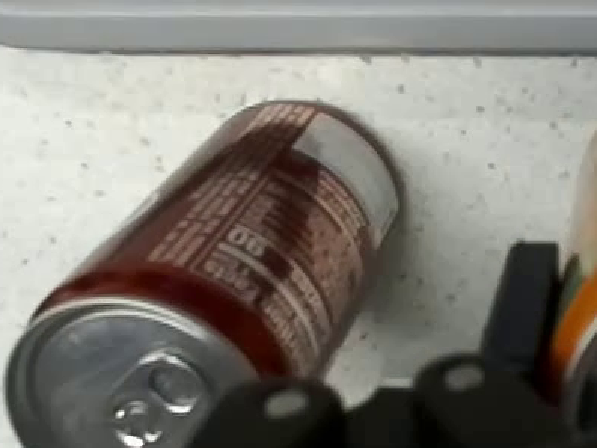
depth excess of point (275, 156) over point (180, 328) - 53 millimeters
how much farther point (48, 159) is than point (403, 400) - 207 millimeters
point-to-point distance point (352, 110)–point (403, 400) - 179 millimeters
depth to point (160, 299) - 214 millimeters
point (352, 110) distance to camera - 298 millimeters
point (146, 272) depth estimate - 219 millimeters
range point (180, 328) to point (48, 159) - 135 millimeters
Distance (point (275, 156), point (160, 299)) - 64 millimeters
